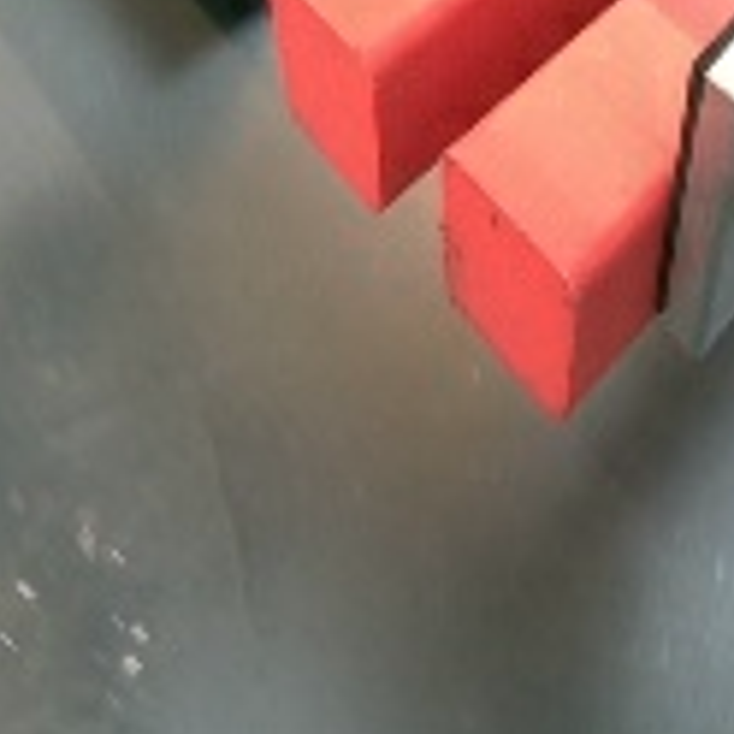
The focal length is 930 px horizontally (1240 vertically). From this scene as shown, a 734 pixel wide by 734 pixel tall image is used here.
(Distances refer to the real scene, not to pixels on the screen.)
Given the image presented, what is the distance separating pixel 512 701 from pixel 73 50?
0.17 meters

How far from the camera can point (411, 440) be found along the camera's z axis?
19.5cm

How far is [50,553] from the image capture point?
0.19 metres

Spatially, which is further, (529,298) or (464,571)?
(464,571)

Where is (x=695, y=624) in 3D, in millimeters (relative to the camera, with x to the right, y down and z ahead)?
(63, 37, 172)

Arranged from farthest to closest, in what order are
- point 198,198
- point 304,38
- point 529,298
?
point 198,198, point 304,38, point 529,298

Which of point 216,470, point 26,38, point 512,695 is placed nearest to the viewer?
point 512,695

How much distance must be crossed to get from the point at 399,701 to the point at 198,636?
0.129 ft

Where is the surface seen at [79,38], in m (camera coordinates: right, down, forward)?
(-0.076, -0.066, 0.255)

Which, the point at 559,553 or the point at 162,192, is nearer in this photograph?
the point at 559,553

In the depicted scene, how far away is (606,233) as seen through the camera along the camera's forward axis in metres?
0.12

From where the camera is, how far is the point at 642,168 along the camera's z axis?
0.12 m

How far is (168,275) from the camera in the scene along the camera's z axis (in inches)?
8.63

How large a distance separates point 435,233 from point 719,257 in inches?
4.06

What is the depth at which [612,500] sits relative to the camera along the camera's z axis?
0.604 feet

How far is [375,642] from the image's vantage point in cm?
17.8

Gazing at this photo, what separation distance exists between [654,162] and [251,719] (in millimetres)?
105

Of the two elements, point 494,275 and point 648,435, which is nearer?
point 494,275

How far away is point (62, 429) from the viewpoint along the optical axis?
0.20 meters

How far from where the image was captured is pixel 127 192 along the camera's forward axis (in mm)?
231

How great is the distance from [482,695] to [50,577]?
0.09 meters

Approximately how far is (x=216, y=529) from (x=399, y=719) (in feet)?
0.15

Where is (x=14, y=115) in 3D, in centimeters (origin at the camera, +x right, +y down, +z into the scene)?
(-8.8, -4.8, 24.5)
